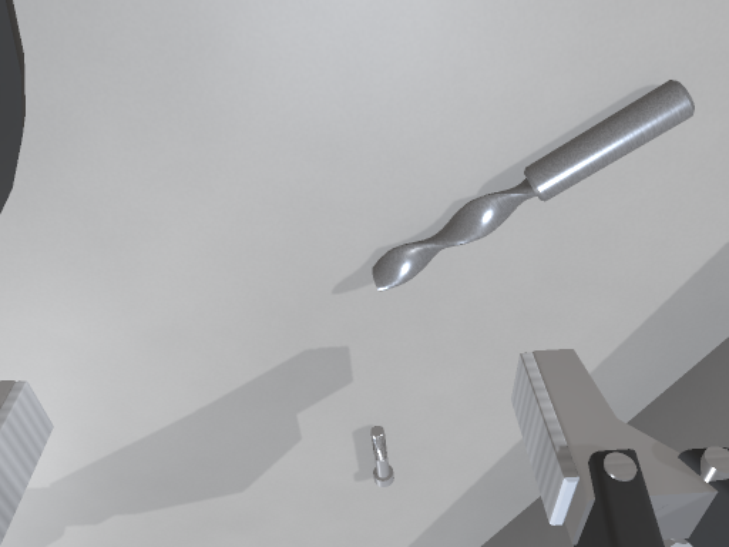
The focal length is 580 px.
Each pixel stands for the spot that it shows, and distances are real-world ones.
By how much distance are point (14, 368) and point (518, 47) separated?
0.14 m

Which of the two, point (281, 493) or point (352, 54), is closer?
point (352, 54)

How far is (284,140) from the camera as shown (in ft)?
0.38

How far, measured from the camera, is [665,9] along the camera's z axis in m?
0.10

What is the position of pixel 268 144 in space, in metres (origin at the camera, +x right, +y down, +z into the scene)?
(-0.019, -0.026, 0.116)

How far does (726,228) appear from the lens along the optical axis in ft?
0.44

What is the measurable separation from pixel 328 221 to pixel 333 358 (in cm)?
4.2

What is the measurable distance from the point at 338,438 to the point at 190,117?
0.10 metres

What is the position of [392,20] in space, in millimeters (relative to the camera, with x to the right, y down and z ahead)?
(5, -45, 103)

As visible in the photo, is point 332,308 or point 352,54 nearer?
point 352,54

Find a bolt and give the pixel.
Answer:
[380, 456]

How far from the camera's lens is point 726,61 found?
11.0 cm

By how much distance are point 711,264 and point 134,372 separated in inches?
5.78

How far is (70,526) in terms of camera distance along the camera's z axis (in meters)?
0.19

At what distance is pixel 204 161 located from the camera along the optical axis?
0.386ft

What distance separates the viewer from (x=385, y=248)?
0.434 ft

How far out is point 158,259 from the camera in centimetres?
13.2

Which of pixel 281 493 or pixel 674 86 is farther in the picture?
pixel 281 493
